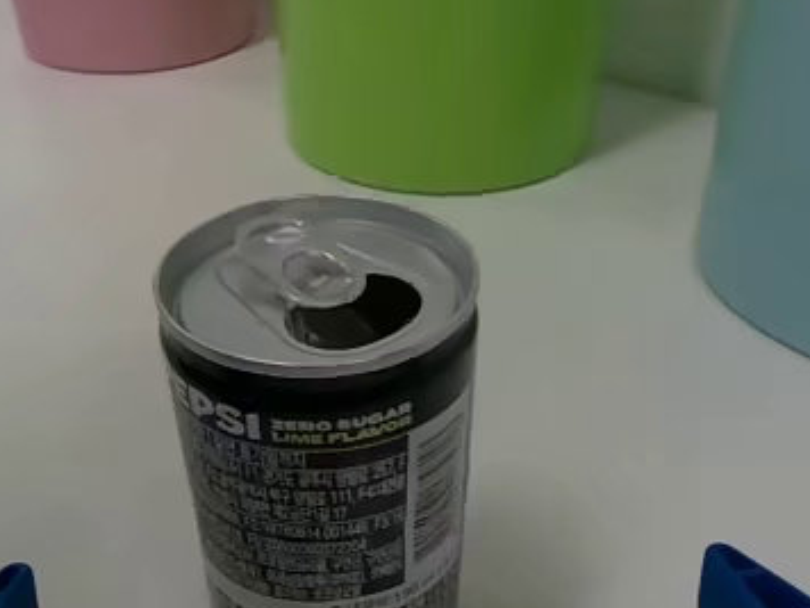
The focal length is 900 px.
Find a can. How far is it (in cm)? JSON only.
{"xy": [321, 395], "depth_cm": 12.6}
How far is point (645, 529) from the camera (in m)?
0.234
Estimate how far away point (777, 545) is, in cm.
22.8
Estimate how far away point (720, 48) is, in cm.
45.4
